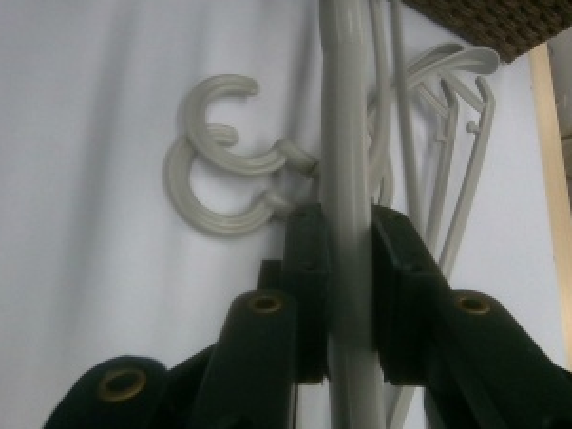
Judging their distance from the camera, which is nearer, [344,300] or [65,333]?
[344,300]

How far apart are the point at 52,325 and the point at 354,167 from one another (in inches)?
5.92

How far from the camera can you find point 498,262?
351 mm

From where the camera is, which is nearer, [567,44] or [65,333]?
[65,333]

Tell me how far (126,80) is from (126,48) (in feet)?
0.062

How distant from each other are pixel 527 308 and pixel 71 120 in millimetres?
377

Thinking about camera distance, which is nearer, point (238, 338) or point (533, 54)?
point (238, 338)

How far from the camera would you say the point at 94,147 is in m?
0.202

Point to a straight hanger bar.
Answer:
(344,97)

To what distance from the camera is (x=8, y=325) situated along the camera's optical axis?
0.562ft

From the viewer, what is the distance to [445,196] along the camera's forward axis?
31.4 centimetres

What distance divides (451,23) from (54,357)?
0.401 m

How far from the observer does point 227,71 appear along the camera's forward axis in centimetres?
25.0

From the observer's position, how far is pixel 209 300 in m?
0.215

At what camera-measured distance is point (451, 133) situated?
32.8cm

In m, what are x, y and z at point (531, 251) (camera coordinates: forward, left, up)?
(0.380, -0.233, -0.035)

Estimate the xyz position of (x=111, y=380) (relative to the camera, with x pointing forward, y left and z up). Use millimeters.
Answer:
(57, 24, -22)

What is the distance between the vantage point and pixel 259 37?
26.8 cm
